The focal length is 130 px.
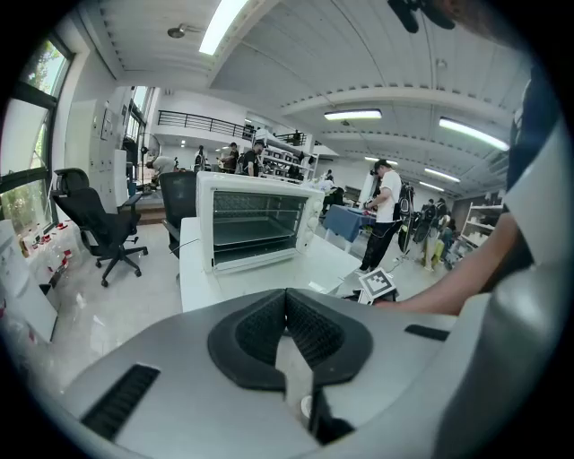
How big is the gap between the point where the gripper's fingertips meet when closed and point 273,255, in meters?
0.381

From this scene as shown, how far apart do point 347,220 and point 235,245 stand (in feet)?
5.465

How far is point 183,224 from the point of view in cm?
60.4

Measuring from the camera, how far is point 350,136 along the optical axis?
137.02 inches

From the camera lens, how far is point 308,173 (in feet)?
13.848

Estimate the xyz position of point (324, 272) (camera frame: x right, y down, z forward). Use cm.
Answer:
(14.2, 17.3, 47.6)

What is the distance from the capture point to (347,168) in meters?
4.453

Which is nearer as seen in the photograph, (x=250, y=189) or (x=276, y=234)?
(x=250, y=189)

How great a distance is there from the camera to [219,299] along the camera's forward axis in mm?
288

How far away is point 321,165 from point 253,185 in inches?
210.33

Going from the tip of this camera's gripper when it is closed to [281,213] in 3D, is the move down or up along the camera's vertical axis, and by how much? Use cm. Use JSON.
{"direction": "up", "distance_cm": 11.1}

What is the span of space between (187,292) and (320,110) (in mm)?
3921

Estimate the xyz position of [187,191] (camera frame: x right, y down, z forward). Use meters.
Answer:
(-0.780, -0.279, 0.924)

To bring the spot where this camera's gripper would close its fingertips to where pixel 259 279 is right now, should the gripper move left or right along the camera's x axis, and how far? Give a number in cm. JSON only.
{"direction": "left", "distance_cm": 8.8}

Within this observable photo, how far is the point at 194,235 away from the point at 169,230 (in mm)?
354

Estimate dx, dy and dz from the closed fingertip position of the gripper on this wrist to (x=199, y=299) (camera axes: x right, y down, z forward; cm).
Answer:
(-21.7, 12.5, 16.2)

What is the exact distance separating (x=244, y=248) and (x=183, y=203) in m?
0.831

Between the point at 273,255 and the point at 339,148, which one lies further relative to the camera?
the point at 339,148

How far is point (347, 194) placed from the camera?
4619mm

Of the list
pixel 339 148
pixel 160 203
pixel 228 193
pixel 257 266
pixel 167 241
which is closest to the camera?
pixel 228 193

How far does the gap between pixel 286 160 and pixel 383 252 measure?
10.220 ft

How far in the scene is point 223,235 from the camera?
1.392 ft

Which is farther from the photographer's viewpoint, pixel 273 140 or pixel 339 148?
pixel 339 148

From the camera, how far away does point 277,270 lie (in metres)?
0.448

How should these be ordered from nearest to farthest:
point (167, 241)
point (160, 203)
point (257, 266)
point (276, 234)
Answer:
point (257, 266) < point (276, 234) < point (167, 241) < point (160, 203)

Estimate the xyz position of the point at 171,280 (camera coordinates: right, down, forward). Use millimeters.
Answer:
(-1122, 531, 1046)

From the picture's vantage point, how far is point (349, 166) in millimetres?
4410
